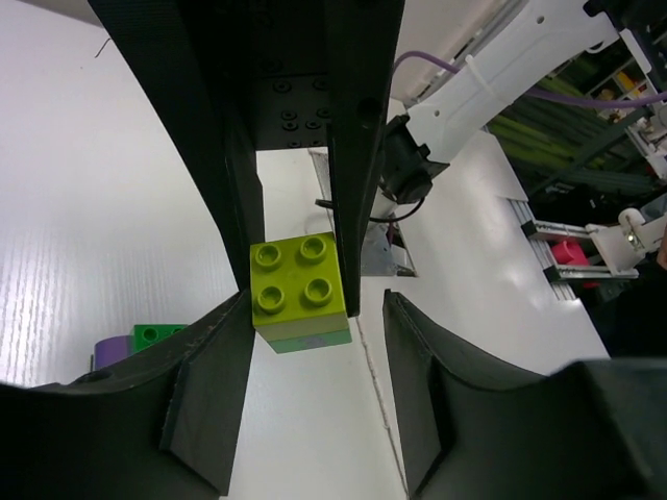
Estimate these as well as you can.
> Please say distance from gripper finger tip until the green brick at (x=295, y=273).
0.6 inches
